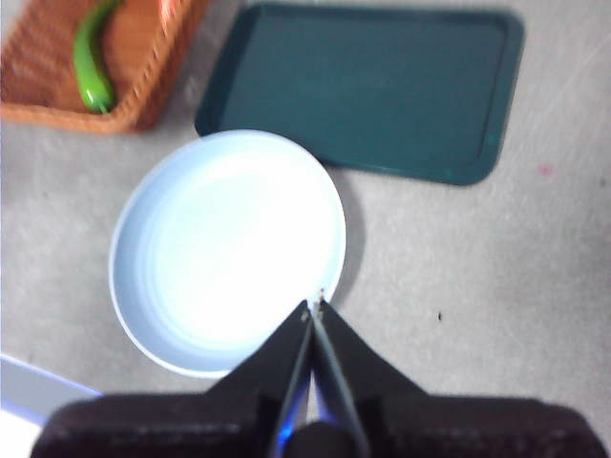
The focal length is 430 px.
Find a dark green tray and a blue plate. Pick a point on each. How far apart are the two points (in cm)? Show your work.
Dark green tray: at (368, 86), depth ≈ 37.3 cm
Blue plate: at (129, 238), depth ≈ 37.4 cm
Offset across the image ≈ 24.5 cm
Depth offset = 37.4 - 37.3 = 0.1 cm
Total distance = sqrt(offset across the image^2 + depth offset^2) = sqrt(24.5^2 + 0.1^2) = 24.5 cm
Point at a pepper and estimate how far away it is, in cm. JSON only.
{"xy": [90, 57], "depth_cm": 43.0}
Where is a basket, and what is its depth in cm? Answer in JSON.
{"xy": [142, 100], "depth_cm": 37.0}
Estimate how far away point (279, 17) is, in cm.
42.4
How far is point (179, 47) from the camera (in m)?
0.417
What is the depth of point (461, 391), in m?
0.287
